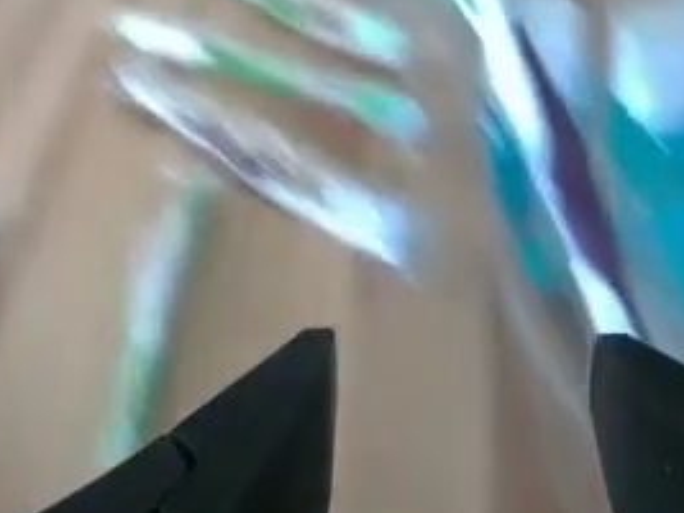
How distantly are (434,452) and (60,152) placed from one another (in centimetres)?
22.7

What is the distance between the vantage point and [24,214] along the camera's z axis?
351 mm

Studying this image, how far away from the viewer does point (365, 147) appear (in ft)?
1.050

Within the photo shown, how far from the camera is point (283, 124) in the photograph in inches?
13.33

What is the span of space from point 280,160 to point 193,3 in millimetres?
136

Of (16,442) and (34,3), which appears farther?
(34,3)

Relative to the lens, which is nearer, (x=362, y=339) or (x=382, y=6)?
(x=362, y=339)

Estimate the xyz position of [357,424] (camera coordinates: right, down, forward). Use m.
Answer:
(0.005, 0.049, 0.247)

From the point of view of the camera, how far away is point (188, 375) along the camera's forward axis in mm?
275

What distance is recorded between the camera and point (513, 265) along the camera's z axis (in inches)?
10.57

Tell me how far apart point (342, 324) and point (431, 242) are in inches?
1.68

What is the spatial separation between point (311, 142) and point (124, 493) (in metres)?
0.270

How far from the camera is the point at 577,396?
9.13 inches

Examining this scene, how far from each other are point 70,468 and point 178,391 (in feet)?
0.130

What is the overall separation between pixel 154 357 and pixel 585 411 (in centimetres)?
14.1

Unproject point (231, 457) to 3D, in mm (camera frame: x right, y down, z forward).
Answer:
(-9, 17, 72)

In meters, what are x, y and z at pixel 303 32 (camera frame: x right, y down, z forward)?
(-0.017, -0.102, 0.376)

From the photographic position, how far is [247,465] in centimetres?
7.0

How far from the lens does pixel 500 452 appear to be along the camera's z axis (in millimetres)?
227

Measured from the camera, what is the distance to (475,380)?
24.5cm

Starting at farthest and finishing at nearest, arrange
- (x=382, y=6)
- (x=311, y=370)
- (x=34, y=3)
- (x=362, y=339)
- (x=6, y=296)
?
1. (x=34, y=3)
2. (x=382, y=6)
3. (x=6, y=296)
4. (x=362, y=339)
5. (x=311, y=370)

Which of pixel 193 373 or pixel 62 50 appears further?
pixel 62 50

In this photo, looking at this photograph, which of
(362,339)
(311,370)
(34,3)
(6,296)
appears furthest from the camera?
(34,3)
